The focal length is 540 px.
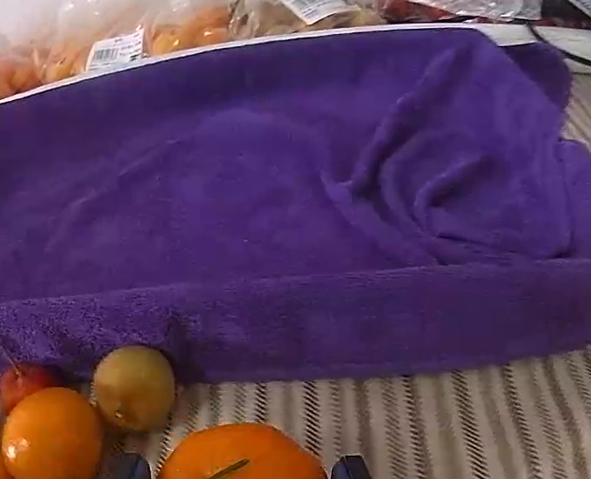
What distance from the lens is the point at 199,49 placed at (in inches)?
13.00

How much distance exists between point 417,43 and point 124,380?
244 mm

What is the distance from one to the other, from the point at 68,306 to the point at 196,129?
163 mm

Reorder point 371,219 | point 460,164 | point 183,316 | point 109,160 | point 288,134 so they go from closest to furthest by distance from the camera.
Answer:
point 183,316, point 371,219, point 460,164, point 288,134, point 109,160

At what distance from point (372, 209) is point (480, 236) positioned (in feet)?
0.145

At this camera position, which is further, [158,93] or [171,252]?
[158,93]

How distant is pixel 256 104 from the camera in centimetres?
30.5

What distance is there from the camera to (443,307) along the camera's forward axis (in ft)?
0.487

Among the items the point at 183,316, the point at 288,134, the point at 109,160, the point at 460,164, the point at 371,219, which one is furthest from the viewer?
the point at 109,160

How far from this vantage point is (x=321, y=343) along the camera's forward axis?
157mm

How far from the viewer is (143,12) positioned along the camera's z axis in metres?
0.403

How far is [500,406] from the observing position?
0.498 ft

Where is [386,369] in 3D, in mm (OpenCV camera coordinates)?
(28, 40, 161)

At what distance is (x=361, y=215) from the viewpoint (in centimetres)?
21.2

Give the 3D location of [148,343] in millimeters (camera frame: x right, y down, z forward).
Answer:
(-46, 32, 161)

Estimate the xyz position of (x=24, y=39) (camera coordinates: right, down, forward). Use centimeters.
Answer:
(-24.9, -20.3, 44.5)

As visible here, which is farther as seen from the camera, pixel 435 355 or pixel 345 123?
pixel 345 123

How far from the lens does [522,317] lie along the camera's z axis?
0.485 ft

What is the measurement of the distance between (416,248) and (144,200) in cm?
13.4

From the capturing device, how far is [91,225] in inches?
9.70

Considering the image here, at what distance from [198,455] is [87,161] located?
0.797 feet

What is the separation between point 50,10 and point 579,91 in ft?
1.425

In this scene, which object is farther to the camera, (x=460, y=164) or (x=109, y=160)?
(x=109, y=160)
